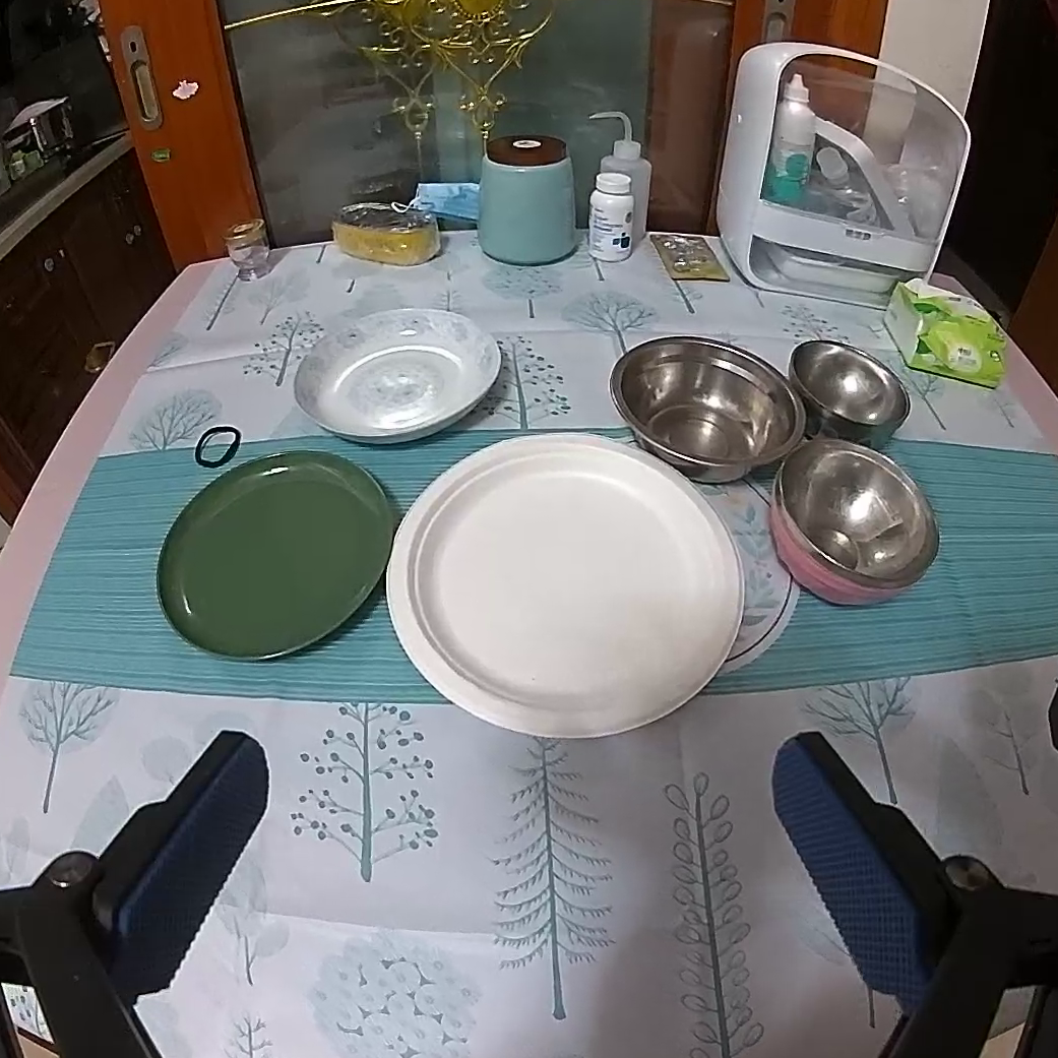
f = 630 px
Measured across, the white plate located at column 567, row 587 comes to 22.4 centimeters.
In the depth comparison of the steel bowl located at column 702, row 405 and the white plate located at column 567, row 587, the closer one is the white plate.
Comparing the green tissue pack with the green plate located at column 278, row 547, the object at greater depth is the green tissue pack.
